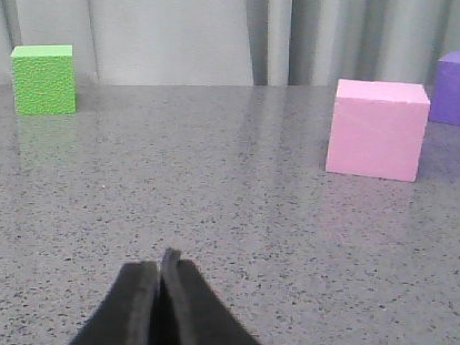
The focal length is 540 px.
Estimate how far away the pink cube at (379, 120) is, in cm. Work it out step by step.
Physical size: about 7.5 cm
Endpoints: (372, 177), (384, 82)
Size in pixels = sqrt((384 - 372)^2 + (177 - 82)^2) = 96 px
Distance from the camera = focal length * physical size / size in pixels = 540 * 7.5 / 96 = 42.2 cm
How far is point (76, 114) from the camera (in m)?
0.57
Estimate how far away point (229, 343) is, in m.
0.08
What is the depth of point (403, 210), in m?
0.36
